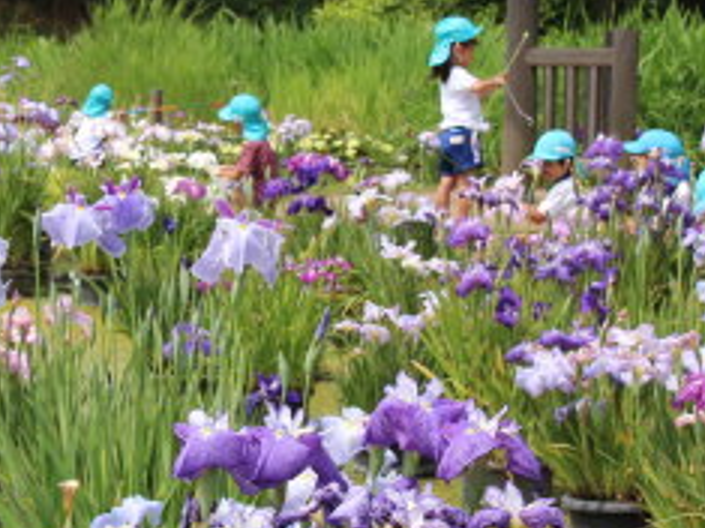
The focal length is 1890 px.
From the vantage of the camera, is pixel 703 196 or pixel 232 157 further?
pixel 232 157

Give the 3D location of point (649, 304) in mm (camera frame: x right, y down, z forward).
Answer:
(736, 100, 4823)

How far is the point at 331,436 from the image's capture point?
83.9 inches

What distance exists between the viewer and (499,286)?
4742 millimetres

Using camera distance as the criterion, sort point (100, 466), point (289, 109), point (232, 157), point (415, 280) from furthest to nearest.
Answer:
point (289, 109)
point (232, 157)
point (415, 280)
point (100, 466)

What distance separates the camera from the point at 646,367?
140 inches

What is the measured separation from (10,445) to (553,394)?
4.39ft

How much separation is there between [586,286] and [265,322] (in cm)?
81

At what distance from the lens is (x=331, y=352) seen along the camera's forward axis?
583 centimetres

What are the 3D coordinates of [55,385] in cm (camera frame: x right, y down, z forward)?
(-53, 22, 335)

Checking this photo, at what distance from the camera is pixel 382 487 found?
6.57 feet

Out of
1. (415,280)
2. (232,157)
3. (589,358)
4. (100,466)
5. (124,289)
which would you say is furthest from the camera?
(232,157)

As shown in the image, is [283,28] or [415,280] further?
[283,28]

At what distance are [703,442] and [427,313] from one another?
1181 millimetres

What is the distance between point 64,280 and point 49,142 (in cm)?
62

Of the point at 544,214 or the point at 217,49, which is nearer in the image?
the point at 544,214

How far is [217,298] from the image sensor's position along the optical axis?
4676 mm

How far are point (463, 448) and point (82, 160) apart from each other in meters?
5.31

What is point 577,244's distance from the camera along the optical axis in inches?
193

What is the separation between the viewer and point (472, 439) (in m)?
2.06

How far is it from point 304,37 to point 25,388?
401 inches

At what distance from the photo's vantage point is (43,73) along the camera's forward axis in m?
13.0

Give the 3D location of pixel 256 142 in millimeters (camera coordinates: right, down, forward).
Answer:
(-364, -461, 7163)
